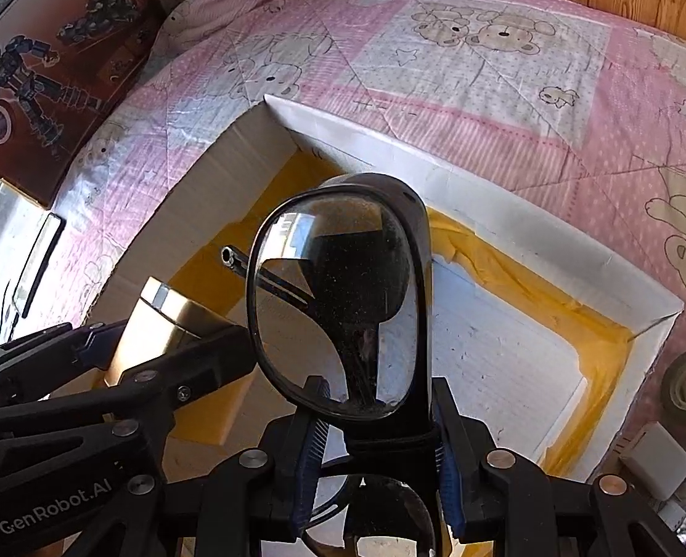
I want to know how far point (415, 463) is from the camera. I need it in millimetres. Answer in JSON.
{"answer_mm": 89}

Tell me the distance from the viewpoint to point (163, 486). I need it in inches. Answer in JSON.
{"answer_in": 2.8}

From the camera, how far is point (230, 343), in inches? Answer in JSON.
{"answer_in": 5.1}

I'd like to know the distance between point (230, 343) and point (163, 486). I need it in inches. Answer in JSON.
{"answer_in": 2.5}

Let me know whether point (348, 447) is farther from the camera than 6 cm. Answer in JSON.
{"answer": true}

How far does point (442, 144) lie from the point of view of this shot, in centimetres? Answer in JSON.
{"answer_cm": 28.6}

